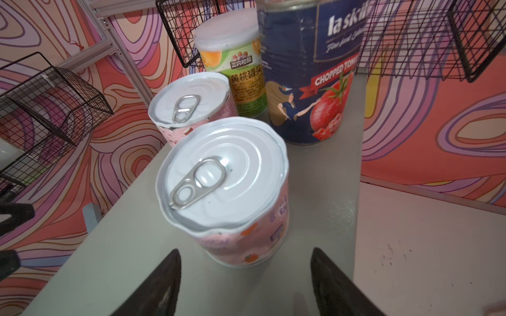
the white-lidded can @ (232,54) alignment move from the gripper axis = Left 7 millimeters, up 93 millimeters.
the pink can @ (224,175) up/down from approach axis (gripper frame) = Up 37 millimeters.
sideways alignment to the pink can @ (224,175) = Left 8 millimeters.
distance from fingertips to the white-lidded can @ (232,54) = 158 millimeters.
